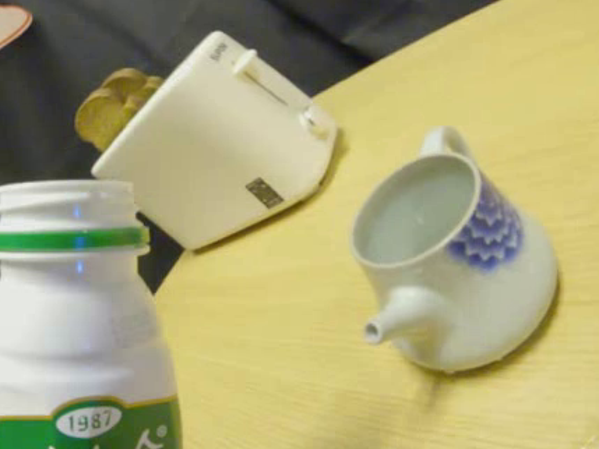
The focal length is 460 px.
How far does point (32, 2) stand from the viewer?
514 mm

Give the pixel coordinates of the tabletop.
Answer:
(432, 438)

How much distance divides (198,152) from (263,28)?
0.532 metres

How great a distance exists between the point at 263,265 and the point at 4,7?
55.0 centimetres

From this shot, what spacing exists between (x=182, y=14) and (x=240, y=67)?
1.365 ft

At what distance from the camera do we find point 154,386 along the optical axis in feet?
0.296

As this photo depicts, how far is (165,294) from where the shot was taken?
1.711 feet

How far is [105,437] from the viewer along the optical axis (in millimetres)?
78

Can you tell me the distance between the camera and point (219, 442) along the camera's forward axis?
252 millimetres

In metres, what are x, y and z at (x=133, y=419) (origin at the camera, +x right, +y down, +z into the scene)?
(-0.033, 0.048, 0.084)

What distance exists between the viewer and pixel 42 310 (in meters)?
0.078

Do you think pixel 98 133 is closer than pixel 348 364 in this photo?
No

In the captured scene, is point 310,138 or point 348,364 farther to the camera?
point 310,138

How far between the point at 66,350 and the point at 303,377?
0.678 feet

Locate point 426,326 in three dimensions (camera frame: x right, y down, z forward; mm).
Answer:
(52, 40, 166)

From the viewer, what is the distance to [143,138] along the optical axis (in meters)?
0.401

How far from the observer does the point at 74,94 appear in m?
0.512

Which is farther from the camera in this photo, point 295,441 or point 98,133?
point 98,133
